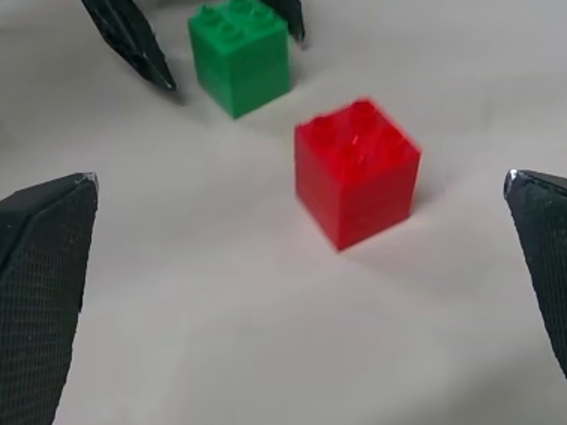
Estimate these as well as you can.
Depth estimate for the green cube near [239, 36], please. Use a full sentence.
Seen from the camera, the green cube near [239, 36] lies at a depth of 23.3 centimetres.
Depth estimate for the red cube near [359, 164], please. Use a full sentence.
Seen from the camera, the red cube near [359, 164] lies at a depth of 18.3 centimetres.
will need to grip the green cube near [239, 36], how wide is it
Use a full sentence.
The green cube near [239, 36] has a width of 4.1 centimetres.
